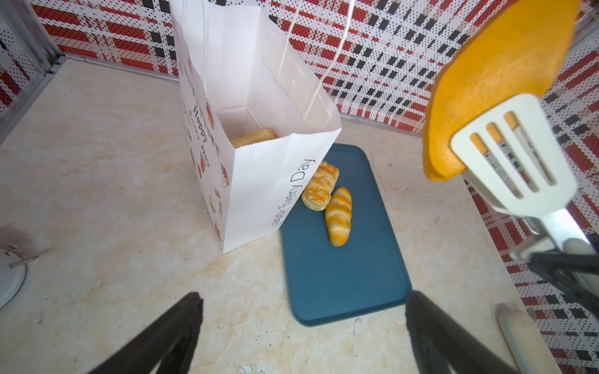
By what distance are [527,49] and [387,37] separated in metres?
0.477

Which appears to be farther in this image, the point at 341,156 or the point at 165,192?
the point at 341,156

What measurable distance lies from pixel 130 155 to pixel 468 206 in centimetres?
88.9

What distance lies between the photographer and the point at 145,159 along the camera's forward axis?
0.408 m

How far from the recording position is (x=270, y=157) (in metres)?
0.193

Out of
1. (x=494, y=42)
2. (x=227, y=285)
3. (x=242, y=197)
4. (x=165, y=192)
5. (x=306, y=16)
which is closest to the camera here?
(x=494, y=42)

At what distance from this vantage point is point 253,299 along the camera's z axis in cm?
35.5

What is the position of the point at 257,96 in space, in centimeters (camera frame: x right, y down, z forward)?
(-8.0, -14.2, 36.1)

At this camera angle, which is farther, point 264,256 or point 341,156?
point 341,156

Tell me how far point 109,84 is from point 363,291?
678 millimetres

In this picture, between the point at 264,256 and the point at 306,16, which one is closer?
the point at 264,256

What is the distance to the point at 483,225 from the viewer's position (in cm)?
63.3

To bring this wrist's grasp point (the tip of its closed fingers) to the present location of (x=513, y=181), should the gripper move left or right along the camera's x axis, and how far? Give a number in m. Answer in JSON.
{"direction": "right", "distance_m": 0.161}

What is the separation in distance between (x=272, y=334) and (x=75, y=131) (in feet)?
1.625

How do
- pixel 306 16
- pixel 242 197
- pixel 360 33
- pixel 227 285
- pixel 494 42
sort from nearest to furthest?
1. pixel 494 42
2. pixel 242 197
3. pixel 227 285
4. pixel 306 16
5. pixel 360 33

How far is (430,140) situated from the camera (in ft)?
0.570

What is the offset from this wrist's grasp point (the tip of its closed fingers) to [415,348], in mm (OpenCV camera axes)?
(45, 11, -9)

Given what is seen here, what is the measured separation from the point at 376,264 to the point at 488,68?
38.7 cm

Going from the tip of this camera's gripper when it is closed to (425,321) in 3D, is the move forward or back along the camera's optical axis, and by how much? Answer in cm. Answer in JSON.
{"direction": "back", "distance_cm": 1.8}

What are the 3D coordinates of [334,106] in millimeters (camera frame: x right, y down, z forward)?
(33, -80, 230)

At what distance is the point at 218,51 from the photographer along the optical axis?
0.954 feet

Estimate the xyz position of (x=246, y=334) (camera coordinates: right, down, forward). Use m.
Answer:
(-0.091, 0.220, 0.330)

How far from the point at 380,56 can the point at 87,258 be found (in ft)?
2.388

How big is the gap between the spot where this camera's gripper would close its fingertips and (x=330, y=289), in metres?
0.336

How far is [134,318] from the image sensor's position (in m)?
0.298

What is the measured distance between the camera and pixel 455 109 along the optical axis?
6.35 inches

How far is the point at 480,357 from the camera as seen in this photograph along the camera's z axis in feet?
0.191
